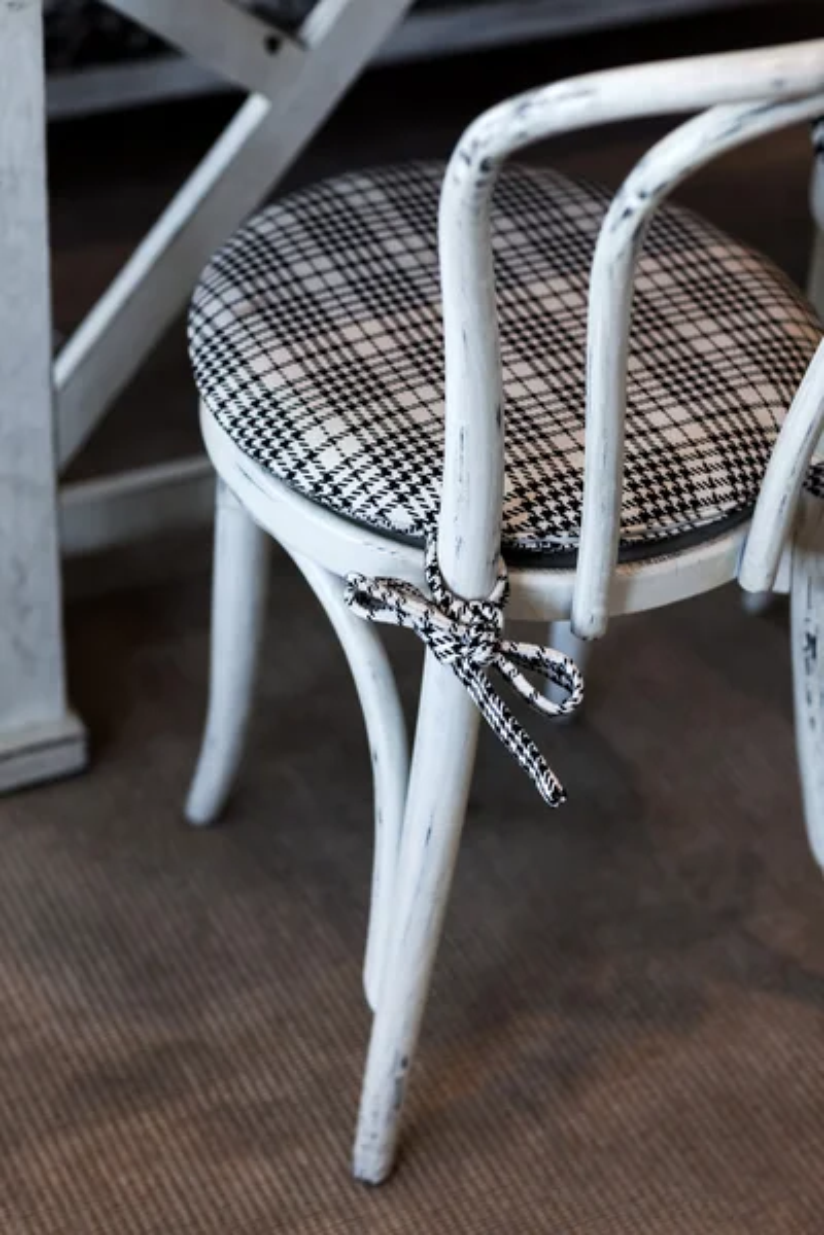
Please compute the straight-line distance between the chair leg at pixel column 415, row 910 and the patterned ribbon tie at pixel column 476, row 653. About 0.23 m.
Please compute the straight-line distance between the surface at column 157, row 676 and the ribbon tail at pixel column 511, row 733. About 0.71 m.
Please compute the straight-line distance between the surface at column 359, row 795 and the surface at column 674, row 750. About 0.26 m.
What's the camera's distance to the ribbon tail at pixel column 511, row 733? About 1.59 m.
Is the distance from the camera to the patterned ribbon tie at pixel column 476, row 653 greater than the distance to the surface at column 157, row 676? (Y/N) N.
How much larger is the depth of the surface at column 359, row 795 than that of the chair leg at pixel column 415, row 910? About 0.41 m.
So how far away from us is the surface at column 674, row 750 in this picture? About 2.21 m.
